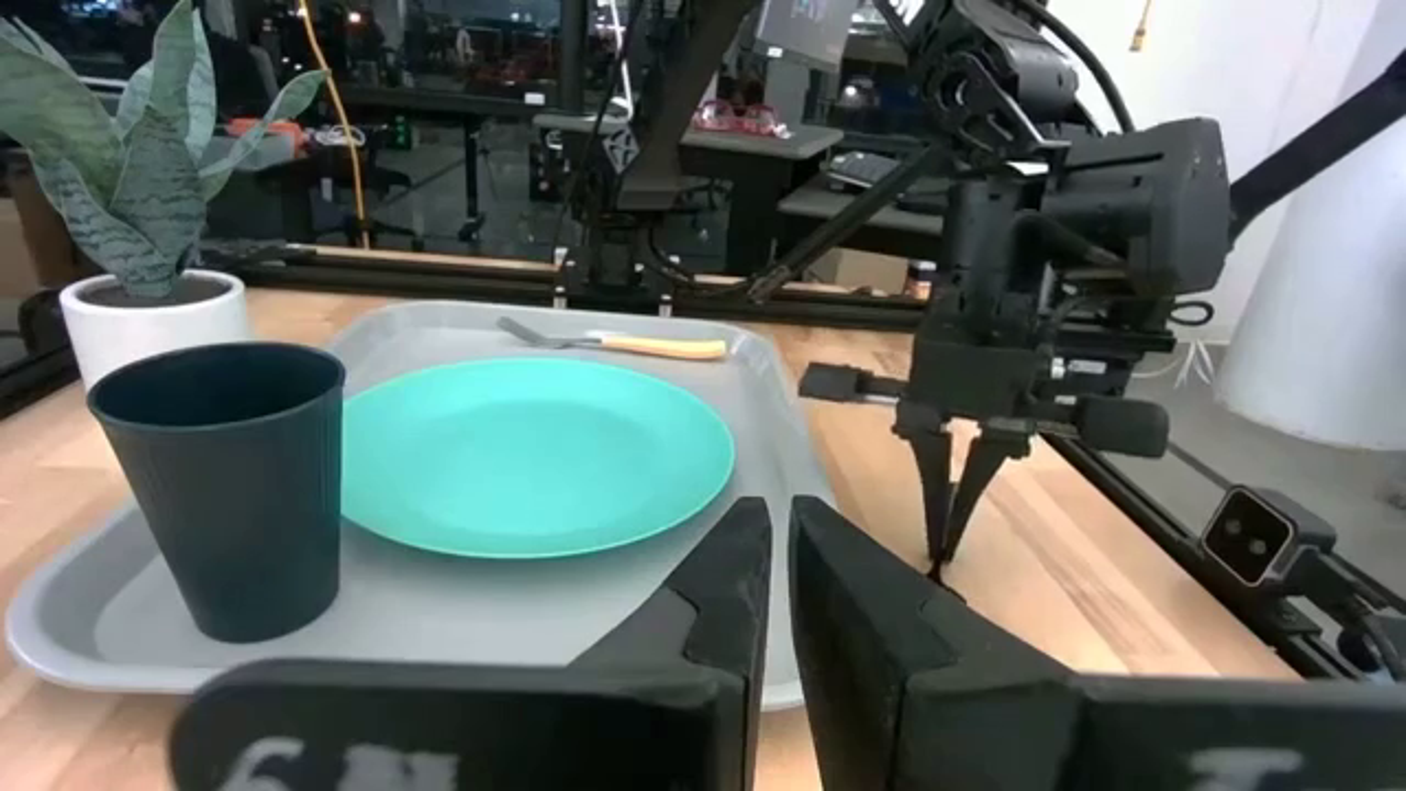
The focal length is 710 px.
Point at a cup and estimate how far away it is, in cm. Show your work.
Location: (255, 550)
Endpoints: (216, 346), (216, 638)
Apparent span = 638 - 346 = 292 px
Real span ~ 12.0 cm
Distance = focal length * real span / apparent span = 710 * 12.0 / 292 = 29.2 cm
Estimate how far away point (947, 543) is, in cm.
40.0
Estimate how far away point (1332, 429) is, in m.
2.769
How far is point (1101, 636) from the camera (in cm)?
36.2
